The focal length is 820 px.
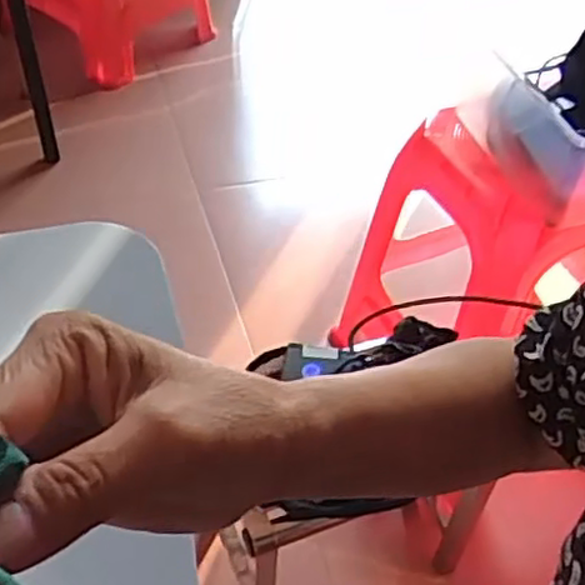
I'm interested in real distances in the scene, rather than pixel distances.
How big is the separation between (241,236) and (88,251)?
1204 millimetres

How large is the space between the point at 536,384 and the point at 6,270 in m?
0.346

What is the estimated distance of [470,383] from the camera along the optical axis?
38.3 cm

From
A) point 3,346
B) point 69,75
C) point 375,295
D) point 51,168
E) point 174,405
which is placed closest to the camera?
point 174,405

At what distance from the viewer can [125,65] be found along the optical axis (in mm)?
1830

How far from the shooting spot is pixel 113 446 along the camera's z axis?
220 millimetres

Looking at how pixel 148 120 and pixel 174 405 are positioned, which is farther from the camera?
pixel 148 120

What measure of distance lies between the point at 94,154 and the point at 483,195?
0.923m

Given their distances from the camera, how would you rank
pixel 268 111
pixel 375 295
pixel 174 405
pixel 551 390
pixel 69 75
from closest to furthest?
1. pixel 174 405
2. pixel 551 390
3. pixel 375 295
4. pixel 69 75
5. pixel 268 111

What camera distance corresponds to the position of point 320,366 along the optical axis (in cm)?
88.4

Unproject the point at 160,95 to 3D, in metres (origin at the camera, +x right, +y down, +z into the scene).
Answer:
(-0.271, -0.404, 1.743)

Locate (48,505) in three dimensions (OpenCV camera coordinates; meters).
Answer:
(-0.062, 0.054, 0.207)

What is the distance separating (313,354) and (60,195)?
90.0cm

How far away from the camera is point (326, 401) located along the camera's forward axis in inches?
11.69

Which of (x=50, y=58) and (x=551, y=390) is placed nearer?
(x=551, y=390)

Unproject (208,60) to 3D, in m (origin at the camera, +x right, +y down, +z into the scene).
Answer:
(-0.184, -0.508, 1.860)

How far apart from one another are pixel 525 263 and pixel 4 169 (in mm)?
1062

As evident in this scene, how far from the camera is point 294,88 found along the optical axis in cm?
211.4

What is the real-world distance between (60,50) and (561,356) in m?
1.600

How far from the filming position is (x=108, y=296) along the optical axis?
556 millimetres

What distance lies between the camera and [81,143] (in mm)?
1635

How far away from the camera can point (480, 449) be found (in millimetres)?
392

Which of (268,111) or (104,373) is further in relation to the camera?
(268,111)
